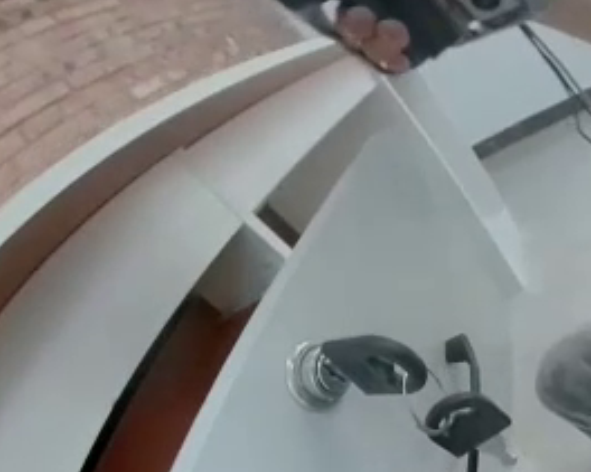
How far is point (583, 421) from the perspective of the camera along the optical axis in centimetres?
23.9

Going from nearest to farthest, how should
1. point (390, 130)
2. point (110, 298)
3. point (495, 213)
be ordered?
point (110, 298) → point (390, 130) → point (495, 213)

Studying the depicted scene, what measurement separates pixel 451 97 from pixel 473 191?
84.6cm

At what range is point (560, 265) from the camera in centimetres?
76.2

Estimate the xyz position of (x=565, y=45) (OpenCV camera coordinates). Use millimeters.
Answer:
(1117, -963, 1175)

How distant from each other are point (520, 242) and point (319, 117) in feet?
2.865

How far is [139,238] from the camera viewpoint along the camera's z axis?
0.235m

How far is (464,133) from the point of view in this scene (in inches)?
65.22

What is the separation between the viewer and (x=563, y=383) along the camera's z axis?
266 millimetres

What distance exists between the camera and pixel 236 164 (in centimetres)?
33.2

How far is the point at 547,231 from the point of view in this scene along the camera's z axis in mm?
902

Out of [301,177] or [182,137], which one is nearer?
[182,137]

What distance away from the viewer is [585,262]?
69.5 centimetres

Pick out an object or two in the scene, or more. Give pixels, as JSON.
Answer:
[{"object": "dark key fob", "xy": [468, 417]}]

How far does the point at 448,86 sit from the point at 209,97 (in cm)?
168.4

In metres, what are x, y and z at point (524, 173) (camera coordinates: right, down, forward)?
(0.952, -0.319, 1.250)

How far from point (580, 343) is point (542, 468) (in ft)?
1.223

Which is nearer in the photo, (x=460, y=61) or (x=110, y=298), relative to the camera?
(x=110, y=298)
